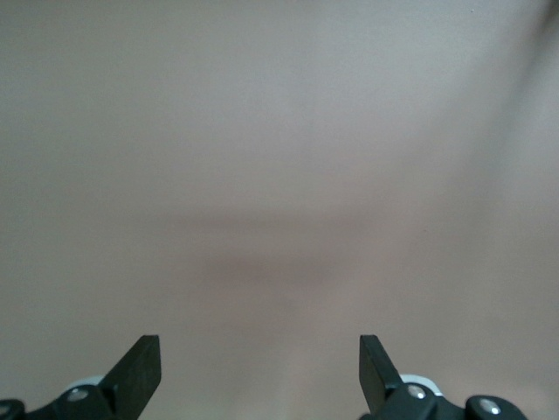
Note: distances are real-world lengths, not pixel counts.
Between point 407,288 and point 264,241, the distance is 28.7 centimetres.
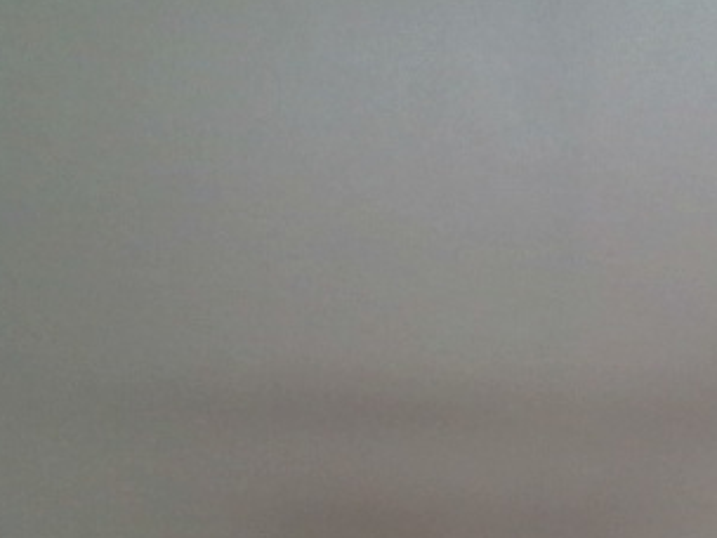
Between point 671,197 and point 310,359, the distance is 25.9 centimetres.
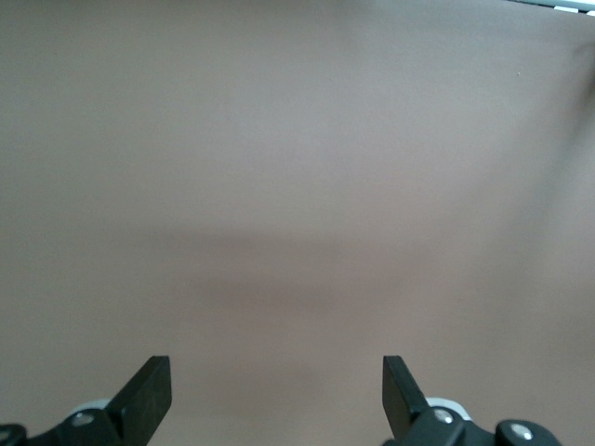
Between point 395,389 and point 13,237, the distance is 63.1 centimetres.
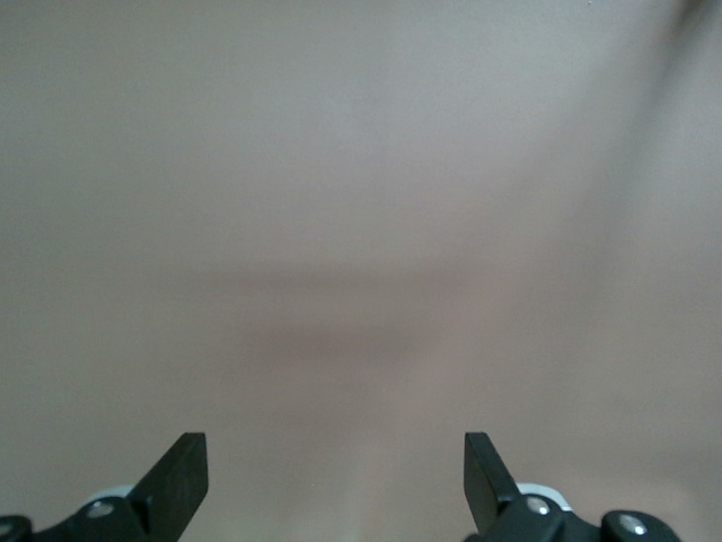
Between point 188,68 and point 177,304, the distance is 30.8 centimetres.
